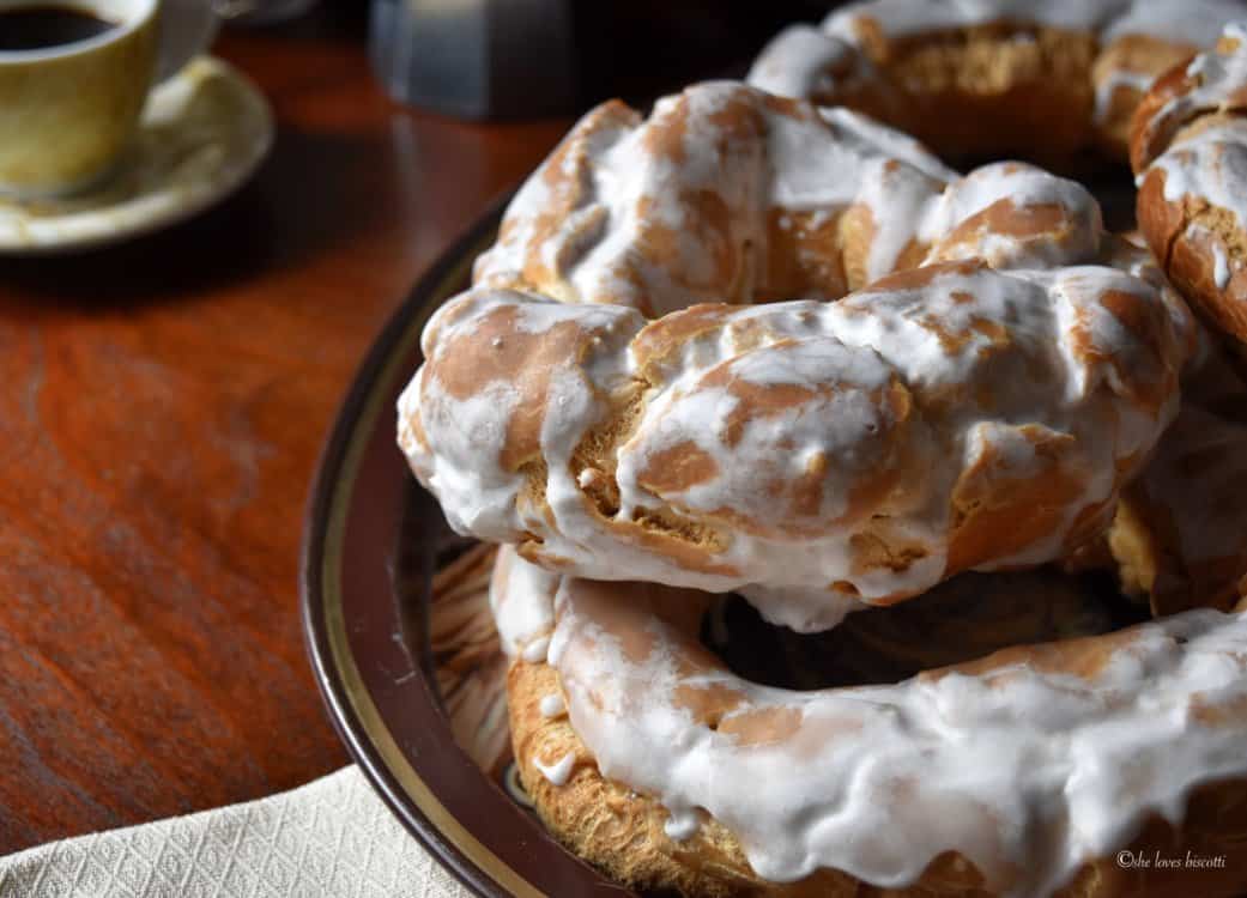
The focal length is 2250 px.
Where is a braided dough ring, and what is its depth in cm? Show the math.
Pixel: (792, 382)
Edge pixels: (430, 363), (1179, 363)
Apparent size = 1179 − 430 = 749 px
True size ≈ 12.0 cm
Distance = focal length × true size ÷ apparent size = 2250 × 12.0 ÷ 749 = 36.0 cm
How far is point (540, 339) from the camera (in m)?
0.365
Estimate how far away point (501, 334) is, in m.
0.369
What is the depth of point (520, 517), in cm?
36.8
